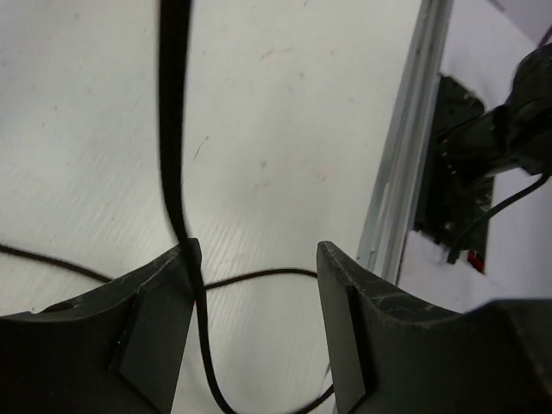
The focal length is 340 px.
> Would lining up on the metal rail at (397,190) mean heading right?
Yes
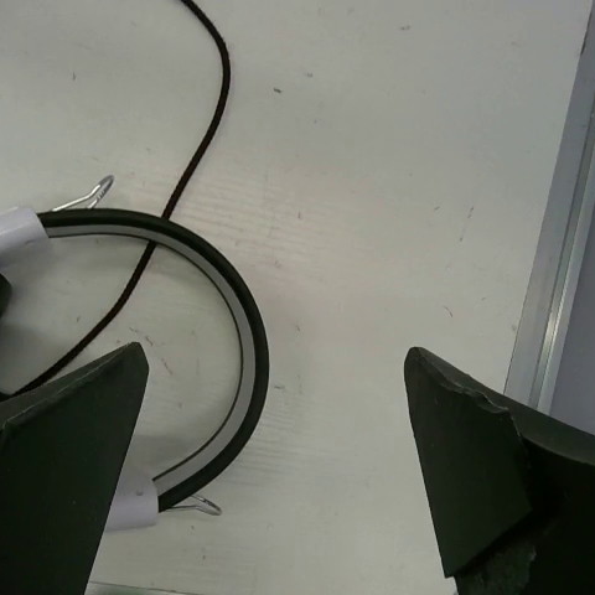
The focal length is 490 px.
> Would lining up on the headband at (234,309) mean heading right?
No
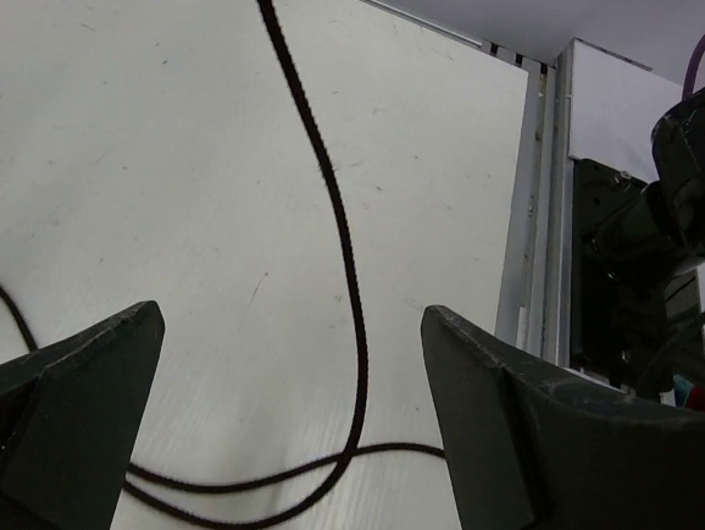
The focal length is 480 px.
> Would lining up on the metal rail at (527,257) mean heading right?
Yes
